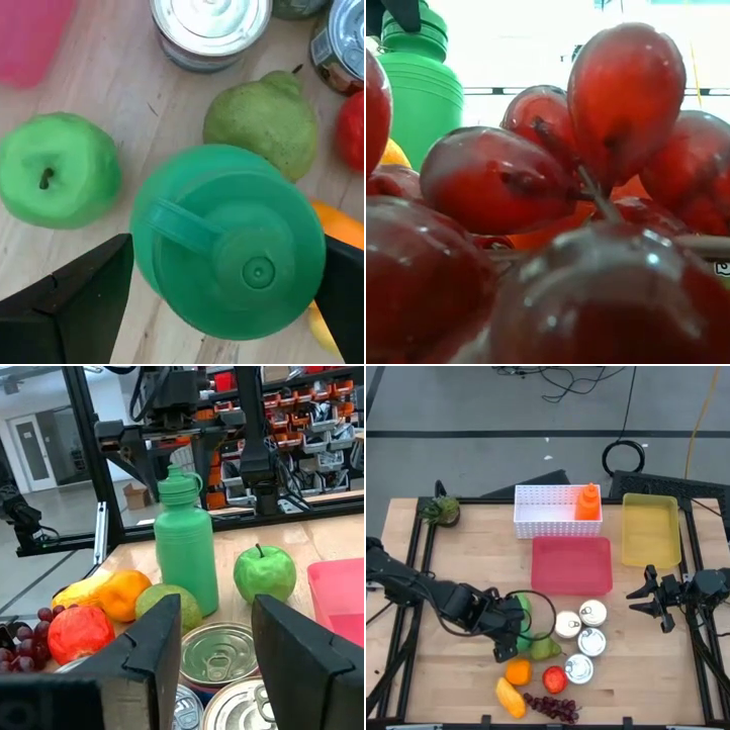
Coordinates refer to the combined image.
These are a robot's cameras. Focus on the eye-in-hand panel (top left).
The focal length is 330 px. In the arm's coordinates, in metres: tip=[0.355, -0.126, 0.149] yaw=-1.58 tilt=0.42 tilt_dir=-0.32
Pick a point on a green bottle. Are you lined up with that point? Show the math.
Green bottle: pixel (228, 238)
Spot straight below the gripper: (215, 243)
Error right in the image ~ -0.004 m
Error up in the image ~ 0.005 m
Image right, in the arm's axes = (cos(yaw), sin(yaw)) = (cos(-1.58), sin(-1.58)) = (-0.009, -1.000)
Image up, in the arm's axes = (-sin(yaw), cos(yaw)) = (1.000, -0.009)
Move = error right * image right + error up * image up = -0.004 * (-0.009, -1.000) + 0.005 * (1.000, -0.009) = (0.005, 0.004) m
Target = tip + move = (0.355, -0.126) + (0.005, 0.004) = (0.360, -0.122) m
Distance to move = sqrt(0.005**2 + 0.004**2) = 0.006 m
Lined up (within 0.02 m)? 0.006 < 0.02, so yes
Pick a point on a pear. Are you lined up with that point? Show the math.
Pear: pixel (261, 115)
Spot straight below the gripper: (215, 243)
Error right in the image ~ 0.046 m
Error up in the image ~ 0.065 m
Image right, in the arm's axes = (cos(yaw), sin(yaw)) = (cos(-1.58), sin(-1.58)) = (-0.009, -1.000)
Image up, in the arm's axes = (-sin(yaw), cos(yaw)) = (1.000, -0.009)
Move = error right * image right + error up * image up = 0.046 * (-0.009, -1.000) + 0.065 * (1.000, -0.009) = (0.065, -0.047) m
Target = tip + move = (0.355, -0.126) + (0.065, -0.047) = (0.420, -0.173) m
Distance to move = sqrt(0.065**2 + (-0.047)**2) = 0.080 m
Lined up (within 0.02 m)? 0.080 >= 0.02, so no
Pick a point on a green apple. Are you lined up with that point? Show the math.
Green apple: pixel (57, 182)
Spot straight below the gripper: (215, 243)
Error right in the image ~ -0.073 m
Error up in the image ~ 0.024 m
Image right, in the arm's axes = (cos(yaw), sin(yaw)) = (cos(-1.58), sin(-1.58)) = (-0.009, -1.000)
Image up, in the arm's axes = (-sin(yaw), cos(yaw)) = (1.000, -0.009)
Move = error right * image right + error up * image up = -0.073 * (-0.009, -1.000) + 0.024 * (1.000, -0.009) = (0.025, 0.073) m
Target = tip + move = (0.355, -0.126) + (0.025, 0.073) = (0.380, -0.053) m
Distance to move = sqrt(0.025**2 + 0.073**2) = 0.077 m
Lined up (within 0.02 m)? 0.077 >= 0.02, so no
